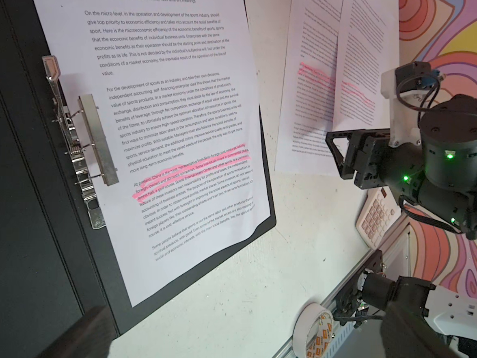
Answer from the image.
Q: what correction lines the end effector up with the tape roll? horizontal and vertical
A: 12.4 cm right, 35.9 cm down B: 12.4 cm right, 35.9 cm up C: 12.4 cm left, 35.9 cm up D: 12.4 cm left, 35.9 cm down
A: A
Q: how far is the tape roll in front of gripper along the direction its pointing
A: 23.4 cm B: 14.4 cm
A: A
